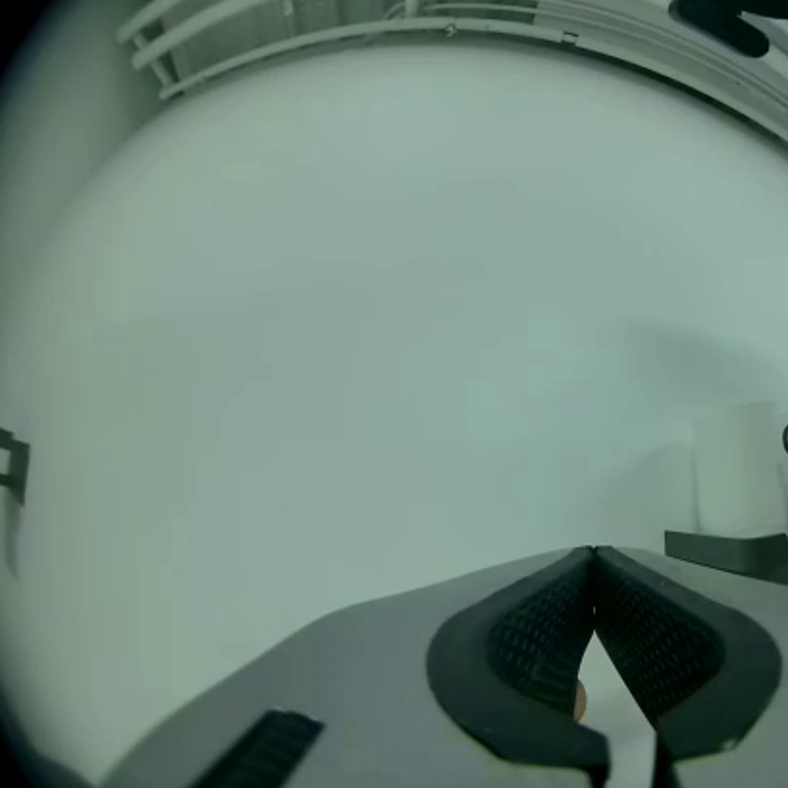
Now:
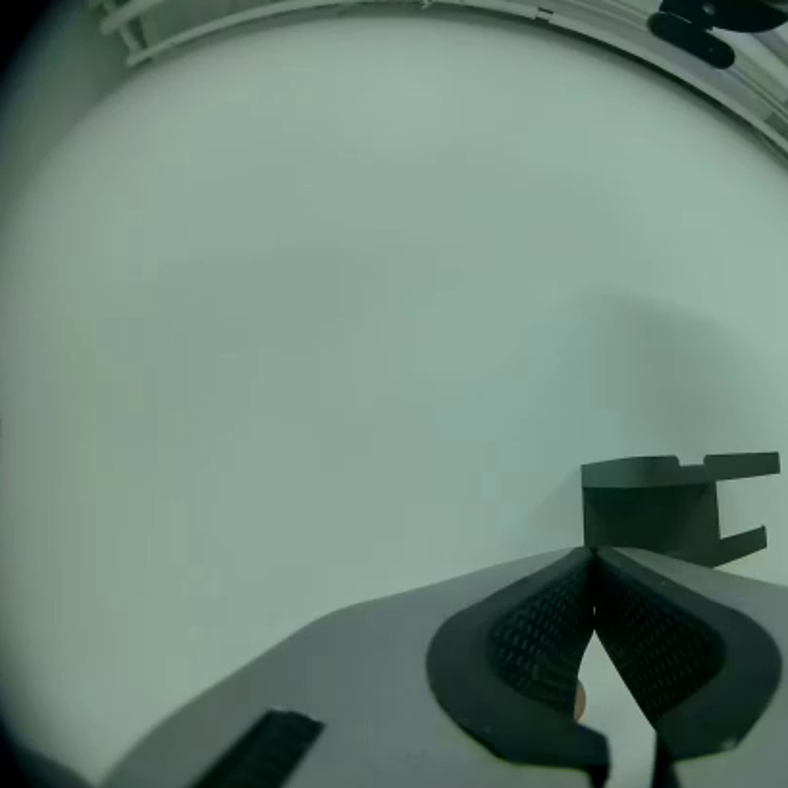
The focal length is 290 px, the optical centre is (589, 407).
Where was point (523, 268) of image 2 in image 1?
[592, 310]
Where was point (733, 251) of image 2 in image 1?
out of view
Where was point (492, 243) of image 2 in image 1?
[557, 283]
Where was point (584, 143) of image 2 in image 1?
[632, 167]
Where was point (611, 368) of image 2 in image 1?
[691, 418]
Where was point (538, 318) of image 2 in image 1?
[614, 367]
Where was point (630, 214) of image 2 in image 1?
[691, 244]
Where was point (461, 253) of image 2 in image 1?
[525, 295]
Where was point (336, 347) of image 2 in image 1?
[393, 406]
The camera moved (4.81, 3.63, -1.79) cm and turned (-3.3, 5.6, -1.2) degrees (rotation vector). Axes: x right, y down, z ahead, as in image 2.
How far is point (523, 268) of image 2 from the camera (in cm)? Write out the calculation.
In image 1: (592, 310)
Lens distortion: too large to triangulate
Estimated depth ≈ 28.2 cm
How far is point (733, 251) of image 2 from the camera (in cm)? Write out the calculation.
In image 1: out of view, so can't triangulate
Estimated depth ≈ 44.3 cm
